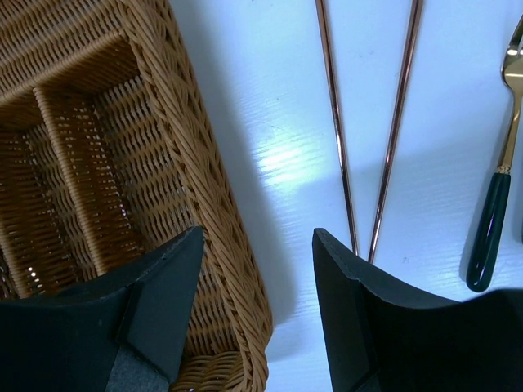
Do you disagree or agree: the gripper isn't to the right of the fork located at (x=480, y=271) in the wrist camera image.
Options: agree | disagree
agree
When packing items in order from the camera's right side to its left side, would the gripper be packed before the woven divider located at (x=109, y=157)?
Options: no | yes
yes
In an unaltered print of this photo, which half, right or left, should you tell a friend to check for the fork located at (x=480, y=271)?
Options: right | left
right
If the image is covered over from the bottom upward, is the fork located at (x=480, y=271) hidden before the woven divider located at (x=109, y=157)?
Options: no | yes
yes
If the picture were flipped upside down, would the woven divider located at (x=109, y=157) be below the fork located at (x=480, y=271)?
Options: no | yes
yes
